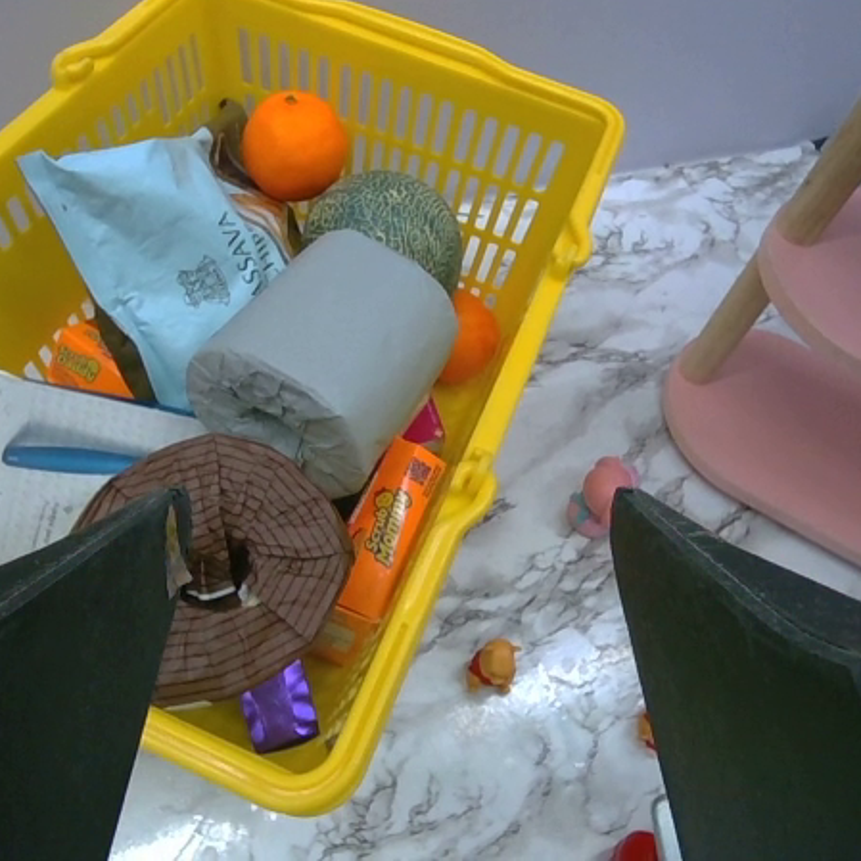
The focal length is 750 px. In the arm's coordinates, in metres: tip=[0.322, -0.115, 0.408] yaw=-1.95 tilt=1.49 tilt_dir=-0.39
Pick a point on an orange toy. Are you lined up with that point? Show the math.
Orange toy: at (294, 142)
Where the gripper would land if it went straight down: (359, 697)
Gap right in the picture ≈ -0.062 m
Gap up in the picture ≈ 0.376 m
Picture right, in the arm's axes = (cos(yaw), sin(yaw)) = (cos(-1.95), sin(-1.95)) = (-0.370, -0.929)
Picture up, in the arm's axes = (-sin(yaw), cos(yaw)) = (0.929, -0.370)
Move = gap right · picture right + gap up · picture up = -0.062 · (-0.370, -0.929) + 0.376 · (0.929, -0.370) = (0.372, -0.082) m
Target = tip + move = (0.322, -0.115) + (0.372, -0.082) = (0.694, -0.197) m
Length of the move = √(0.372² + (-0.082)²) = 0.381 m
Lined up (within 0.02 m)? 0.381 ≥ 0.02, so no
